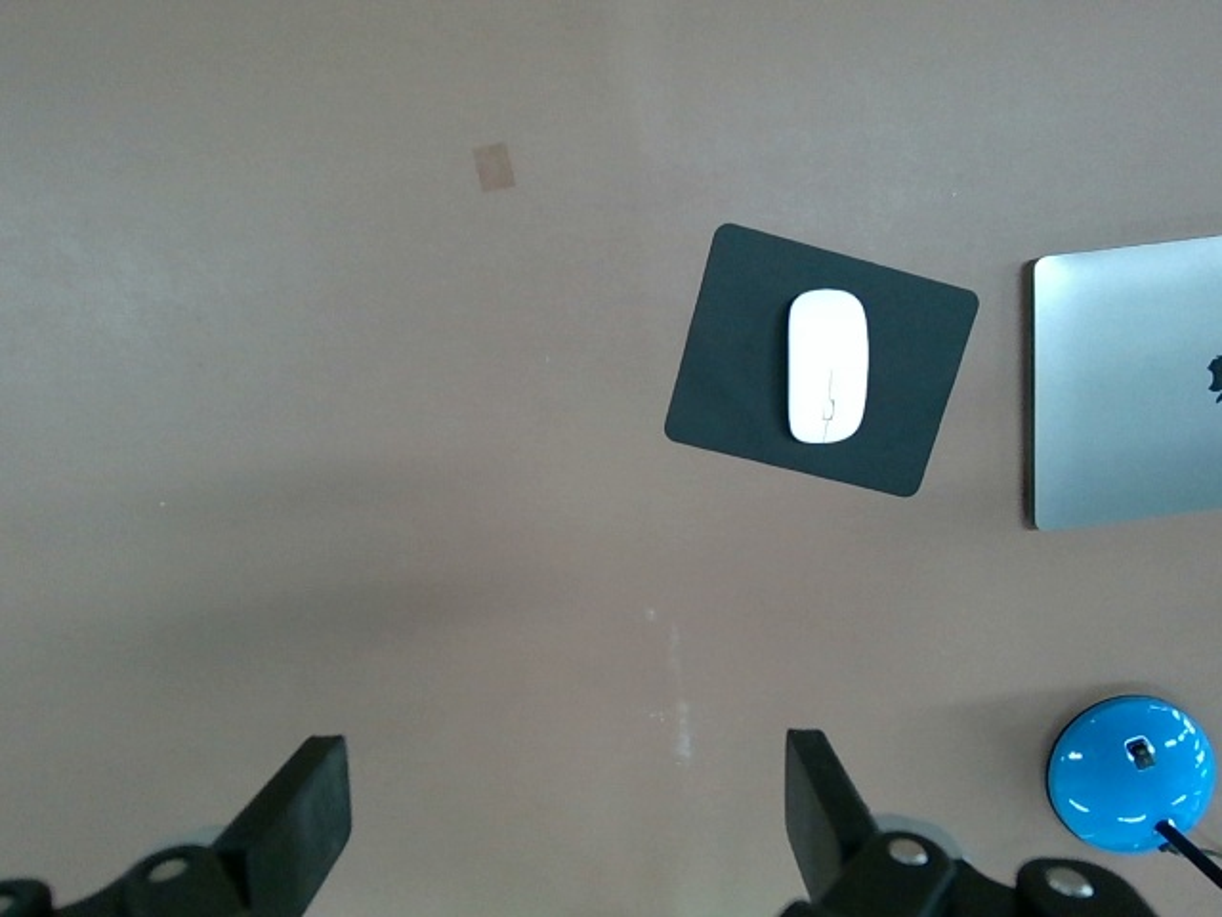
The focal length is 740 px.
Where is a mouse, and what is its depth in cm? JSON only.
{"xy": [829, 333], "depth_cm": 54.1}
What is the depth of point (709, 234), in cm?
53.6
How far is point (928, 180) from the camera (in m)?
0.537
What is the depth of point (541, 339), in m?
0.543
